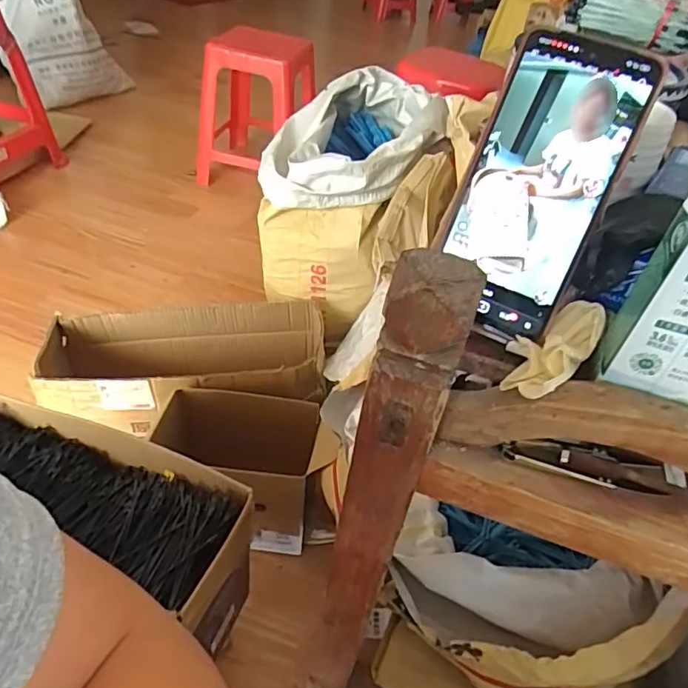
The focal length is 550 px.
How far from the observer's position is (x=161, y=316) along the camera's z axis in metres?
1.07

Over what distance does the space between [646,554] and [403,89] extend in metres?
1.12

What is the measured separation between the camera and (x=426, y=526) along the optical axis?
1.762ft

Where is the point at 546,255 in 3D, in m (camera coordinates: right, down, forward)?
(0.114, -0.050, 0.304)

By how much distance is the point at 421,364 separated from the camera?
11.29 inches

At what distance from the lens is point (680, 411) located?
27.2cm

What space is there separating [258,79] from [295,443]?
1.66 metres

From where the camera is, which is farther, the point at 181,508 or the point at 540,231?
the point at 181,508

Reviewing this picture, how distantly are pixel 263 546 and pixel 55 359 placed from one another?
0.55m

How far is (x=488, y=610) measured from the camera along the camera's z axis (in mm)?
488

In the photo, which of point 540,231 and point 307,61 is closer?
point 540,231

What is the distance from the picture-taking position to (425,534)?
20.88 inches

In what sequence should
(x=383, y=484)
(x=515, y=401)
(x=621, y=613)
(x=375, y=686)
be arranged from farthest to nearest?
1. (x=375, y=686)
2. (x=621, y=613)
3. (x=383, y=484)
4. (x=515, y=401)

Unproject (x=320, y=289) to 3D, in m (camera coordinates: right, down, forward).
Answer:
(-0.047, -0.108, 1.100)

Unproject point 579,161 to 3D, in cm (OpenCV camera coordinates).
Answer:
(12.9, -10.0, 29.4)

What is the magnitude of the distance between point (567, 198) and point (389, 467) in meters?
0.19

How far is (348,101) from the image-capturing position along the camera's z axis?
4.082ft

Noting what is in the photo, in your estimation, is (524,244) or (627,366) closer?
(627,366)

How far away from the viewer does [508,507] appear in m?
0.33

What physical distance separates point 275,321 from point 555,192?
0.86 metres

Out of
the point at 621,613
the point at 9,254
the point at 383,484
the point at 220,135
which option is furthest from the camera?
the point at 220,135

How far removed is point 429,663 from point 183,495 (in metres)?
0.37

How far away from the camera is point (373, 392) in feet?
1.00
